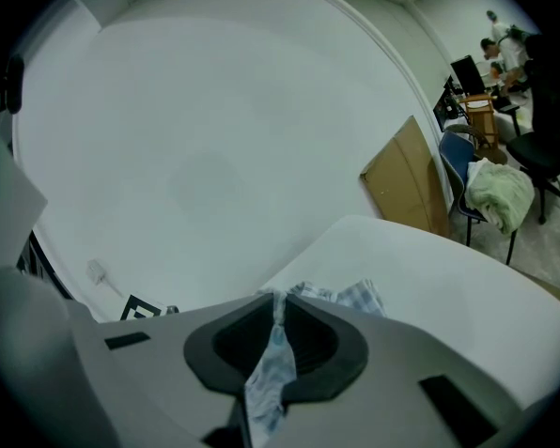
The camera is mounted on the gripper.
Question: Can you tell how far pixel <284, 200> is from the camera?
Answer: 459 millimeters

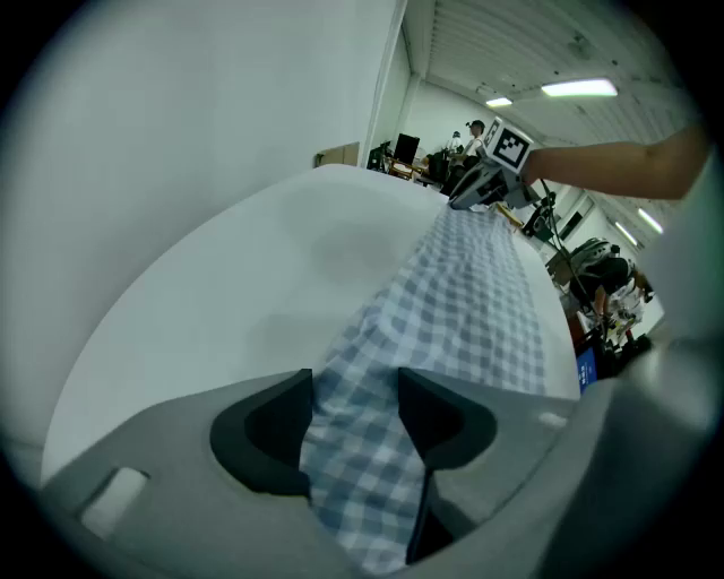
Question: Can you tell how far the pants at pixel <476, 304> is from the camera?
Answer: 152 millimeters

